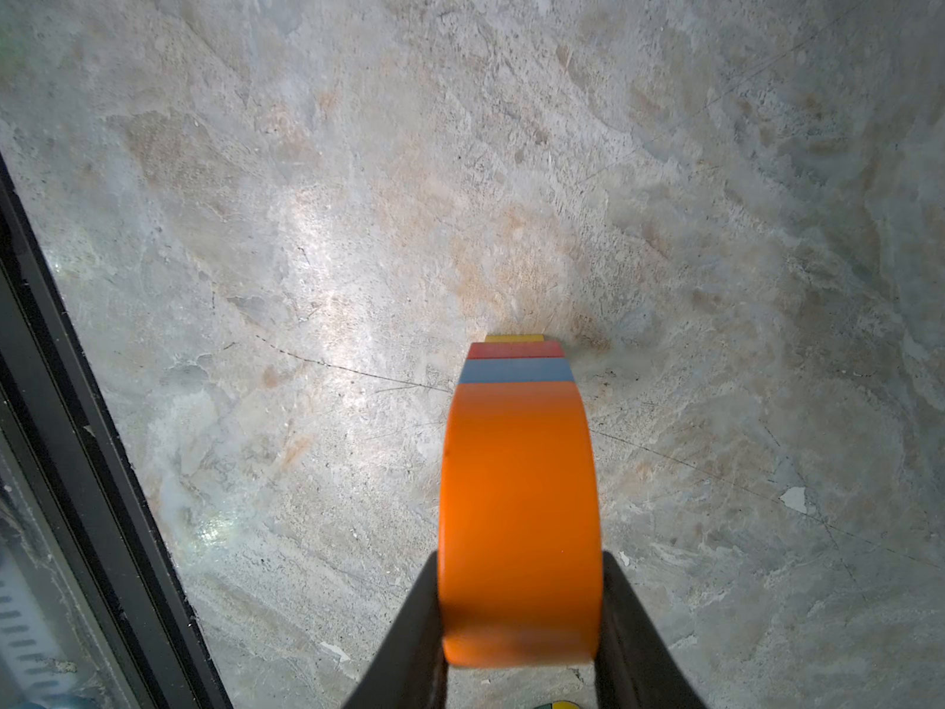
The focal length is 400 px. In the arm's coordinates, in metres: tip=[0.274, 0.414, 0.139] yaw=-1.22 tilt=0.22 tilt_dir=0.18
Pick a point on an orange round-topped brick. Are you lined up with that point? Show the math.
Orange round-topped brick: at (519, 504)
Where the gripper would land: (515, 577)
Error right in the picture ≈ 0.000 m
Error up in the picture ≈ 0.026 m
Picture right, in the arm's axes = (cos(yaw), sin(yaw)) = (cos(-1.22), sin(-1.22)) = (0.344, -0.939)
Picture up, in the arm's axes = (-sin(yaw), cos(yaw)) = (0.939, 0.344)
Move = error right * picture right + error up * picture up = 0.000 * (0.344, -0.939) + 0.026 * (0.939, 0.344) = (0.024, 0.009) m
New position = tip + move = (0.274, 0.414) + (0.024, 0.009) = (0.298, 0.423) m
Distance to move = sqrt(0.024^2 + 0.009^2) = 0.026 m
Lined up (within 0.02 m)? 0.026 >= 0.02, so no
